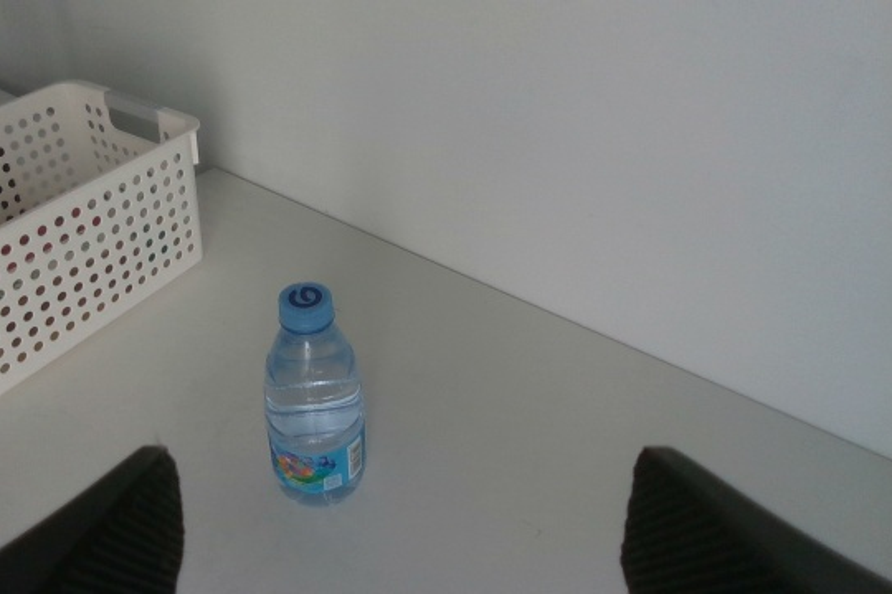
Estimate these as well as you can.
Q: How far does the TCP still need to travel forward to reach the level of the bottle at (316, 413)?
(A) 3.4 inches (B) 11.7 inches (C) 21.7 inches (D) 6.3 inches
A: (B)
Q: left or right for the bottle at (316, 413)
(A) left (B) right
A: (A)
